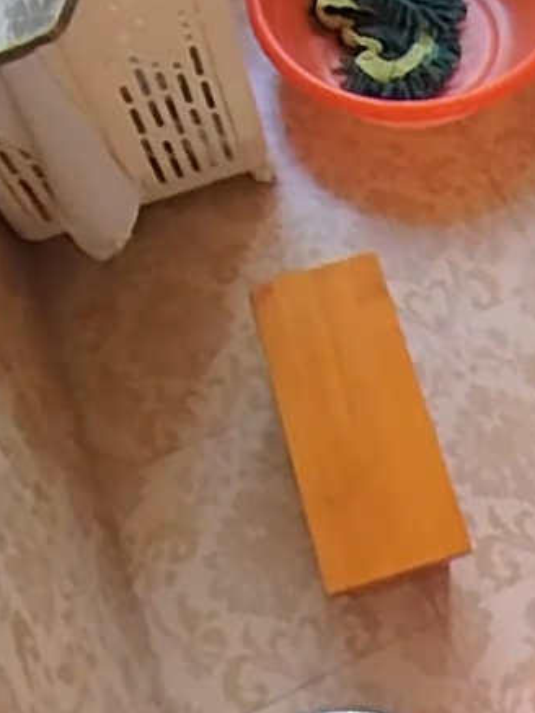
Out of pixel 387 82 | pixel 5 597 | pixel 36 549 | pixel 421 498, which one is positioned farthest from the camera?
pixel 387 82

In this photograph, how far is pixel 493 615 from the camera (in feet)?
3.959

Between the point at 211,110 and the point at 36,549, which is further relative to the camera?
the point at 211,110

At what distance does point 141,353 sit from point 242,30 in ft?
1.554

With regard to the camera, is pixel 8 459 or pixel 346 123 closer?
pixel 8 459

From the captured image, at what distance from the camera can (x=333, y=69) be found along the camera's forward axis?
148.2cm

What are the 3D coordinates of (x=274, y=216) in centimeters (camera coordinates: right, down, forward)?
(1.0, -18.7, 141.2)

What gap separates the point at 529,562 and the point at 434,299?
0.332 metres

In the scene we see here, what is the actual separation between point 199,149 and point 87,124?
172mm

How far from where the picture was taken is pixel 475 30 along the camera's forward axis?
4.793ft

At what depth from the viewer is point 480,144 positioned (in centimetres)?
138.3

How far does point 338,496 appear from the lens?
110.6cm

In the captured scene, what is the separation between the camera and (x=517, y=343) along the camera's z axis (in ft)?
4.287

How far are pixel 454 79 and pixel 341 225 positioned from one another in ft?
0.858

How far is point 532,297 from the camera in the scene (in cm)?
132.7

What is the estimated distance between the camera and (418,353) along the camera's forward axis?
1.328 m

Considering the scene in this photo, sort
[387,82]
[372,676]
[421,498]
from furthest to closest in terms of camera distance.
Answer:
1. [387,82]
2. [372,676]
3. [421,498]

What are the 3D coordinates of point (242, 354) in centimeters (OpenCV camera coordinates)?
(-3.0, -0.5, 136.1)

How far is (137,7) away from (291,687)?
0.738 m

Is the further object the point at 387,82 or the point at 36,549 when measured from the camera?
the point at 387,82

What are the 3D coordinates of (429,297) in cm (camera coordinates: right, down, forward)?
(20.5, -7.4, 133.7)

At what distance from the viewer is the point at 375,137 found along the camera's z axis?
142.4 cm

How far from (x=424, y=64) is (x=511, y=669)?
2.481 feet
